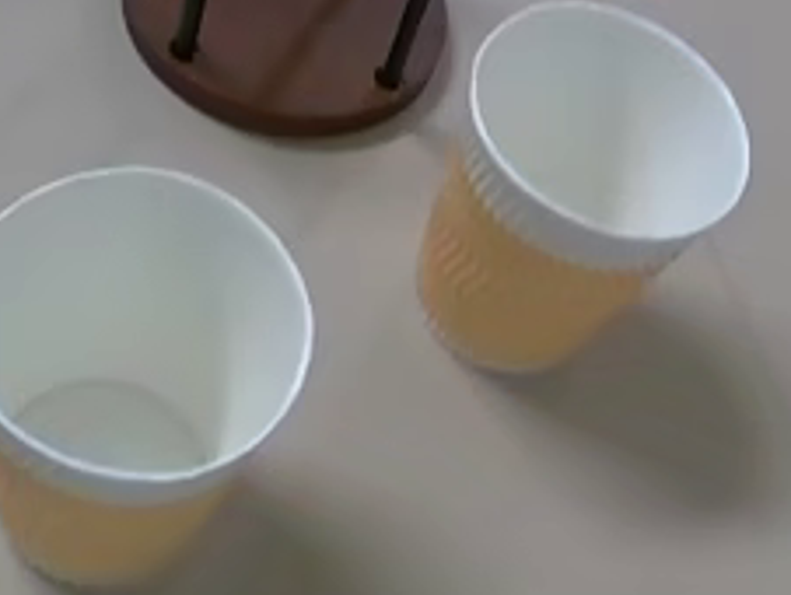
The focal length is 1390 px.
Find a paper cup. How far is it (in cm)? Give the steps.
Pixel: (603, 152)
Opposite edges: (423, 301), (689, 47)
Size in the image = sqrt((689 - 423)^2 + (301 - 47)^2) = 368 px
Physical size: about 9.8 cm
Depth = focal length * physical size / size in the image = 1390 * 9.8 / 368 = 37.0 cm
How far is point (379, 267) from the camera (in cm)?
40.1
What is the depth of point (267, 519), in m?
0.35
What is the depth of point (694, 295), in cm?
41.9
